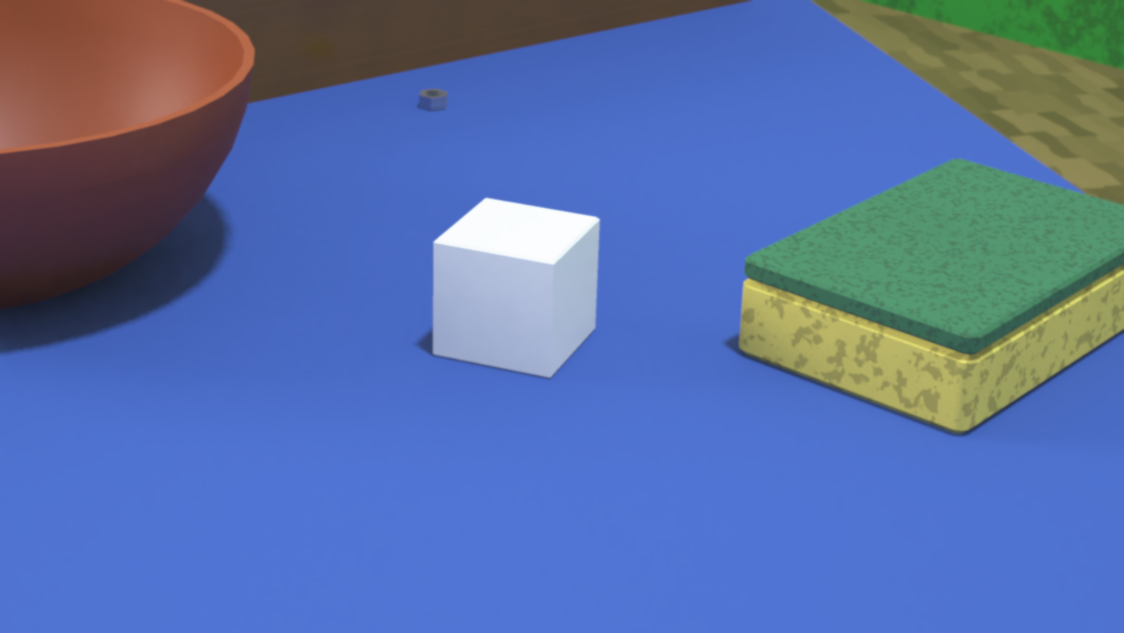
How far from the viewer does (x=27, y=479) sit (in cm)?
49.3

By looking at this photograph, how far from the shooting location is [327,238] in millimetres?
635

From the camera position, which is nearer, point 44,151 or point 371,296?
point 44,151

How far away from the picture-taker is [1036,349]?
1.789ft

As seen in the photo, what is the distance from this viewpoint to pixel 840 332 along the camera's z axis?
1.777 feet

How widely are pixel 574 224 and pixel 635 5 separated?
0.307m

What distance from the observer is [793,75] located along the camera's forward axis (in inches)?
31.34

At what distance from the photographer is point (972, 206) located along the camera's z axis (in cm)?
59.6

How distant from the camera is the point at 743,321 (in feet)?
1.847

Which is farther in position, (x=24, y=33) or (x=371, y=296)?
(x=24, y=33)

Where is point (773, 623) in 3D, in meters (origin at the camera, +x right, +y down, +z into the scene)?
(0.046, 0.066, 0.446)

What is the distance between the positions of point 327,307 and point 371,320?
0.051 feet

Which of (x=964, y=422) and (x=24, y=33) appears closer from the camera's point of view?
(x=964, y=422)

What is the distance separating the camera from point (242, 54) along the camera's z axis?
0.601 metres

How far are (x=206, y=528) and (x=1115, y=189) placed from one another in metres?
3.035

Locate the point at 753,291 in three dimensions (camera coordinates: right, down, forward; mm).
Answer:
(52, -7, 557)

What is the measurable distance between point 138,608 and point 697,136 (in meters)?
0.341

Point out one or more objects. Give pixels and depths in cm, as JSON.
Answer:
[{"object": "sponge", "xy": [941, 292], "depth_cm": 53.9}]
